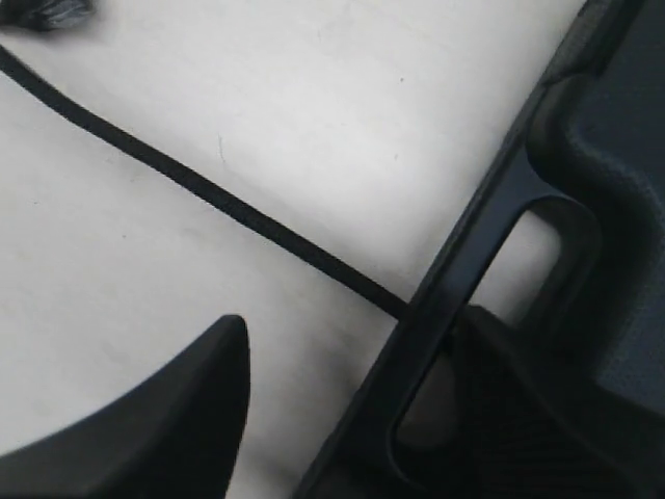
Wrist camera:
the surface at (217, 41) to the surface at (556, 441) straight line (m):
0.16
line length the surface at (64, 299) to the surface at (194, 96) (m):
0.09
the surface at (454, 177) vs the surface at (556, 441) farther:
surface at (454, 177)
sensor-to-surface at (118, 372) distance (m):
0.19
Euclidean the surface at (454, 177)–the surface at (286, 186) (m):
0.06
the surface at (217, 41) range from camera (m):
0.18
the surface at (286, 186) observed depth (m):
0.18
